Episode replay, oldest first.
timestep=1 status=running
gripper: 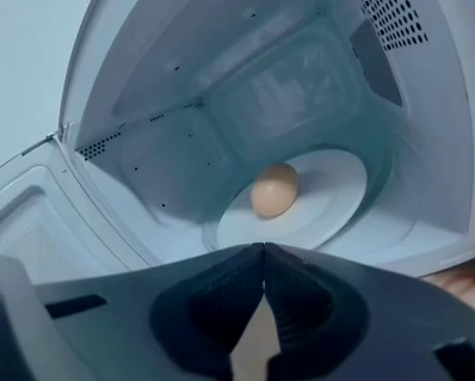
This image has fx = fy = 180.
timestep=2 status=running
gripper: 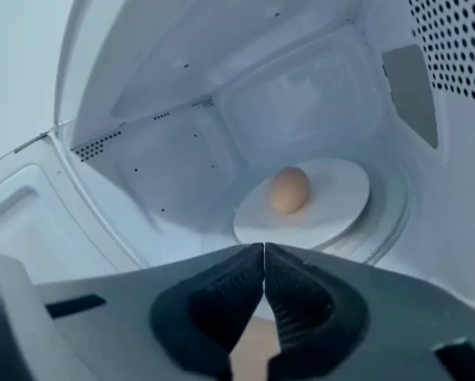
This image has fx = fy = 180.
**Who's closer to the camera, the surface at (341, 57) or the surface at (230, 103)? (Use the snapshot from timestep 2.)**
surface at (341, 57)

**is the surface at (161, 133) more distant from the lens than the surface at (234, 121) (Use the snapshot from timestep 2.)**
no

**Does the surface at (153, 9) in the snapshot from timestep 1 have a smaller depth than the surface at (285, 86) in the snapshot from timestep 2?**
yes

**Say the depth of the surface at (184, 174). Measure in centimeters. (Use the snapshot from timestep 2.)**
27.1

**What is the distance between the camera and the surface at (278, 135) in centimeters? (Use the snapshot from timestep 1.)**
31.7

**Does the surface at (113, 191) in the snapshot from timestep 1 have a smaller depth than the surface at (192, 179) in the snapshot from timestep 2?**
yes

